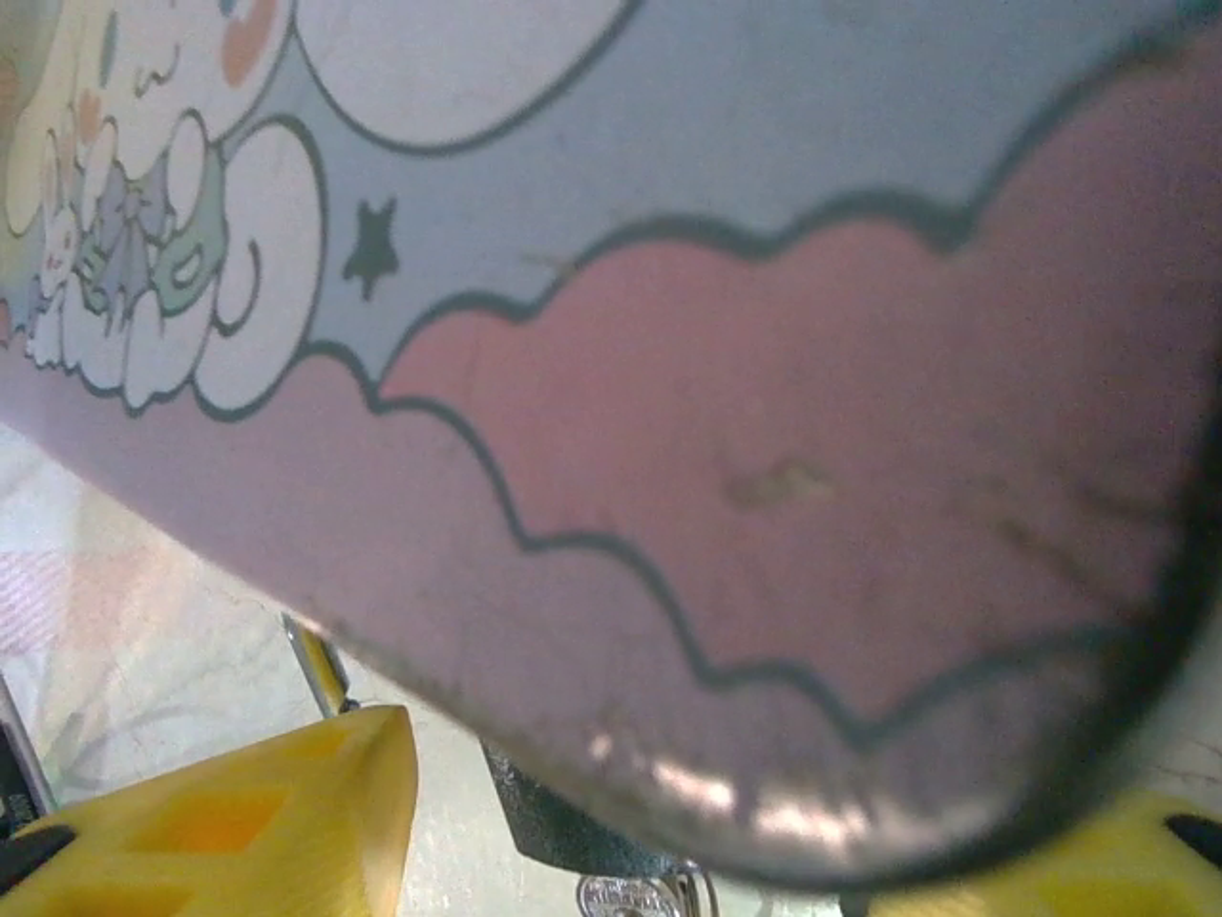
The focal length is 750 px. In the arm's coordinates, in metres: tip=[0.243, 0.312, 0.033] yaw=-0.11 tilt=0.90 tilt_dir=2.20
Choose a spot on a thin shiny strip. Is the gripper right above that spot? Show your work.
Thin shiny strip: pixel (314, 667)
Spot straight below the gripper: (708, 719)
Error right in the image: about -0.114 m
Error up in the image: about 0.001 m
Image right, in the arm's axes = (cos(yaw), sin(yaw)) = (cos(-0.11), sin(-0.11)) = (0.994, -0.110)
Image up, in the arm's axes = (-sin(yaw), cos(yaw)) = (0.110, 0.994)
Move = error right * image right + error up * image up = -0.114 * (0.994, -0.110) + 0.001 * (0.110, 0.994) = (-0.113, 0.014) m
Goal = tip + move = (0.243, 0.312) + (-0.113, 0.014) = (0.130, 0.326) m
Distance to move = sqrt((-0.113)^2 + 0.014^2) = 0.114 m
Lined up (within 0.02 m)? 0.114 >= 0.02, so no
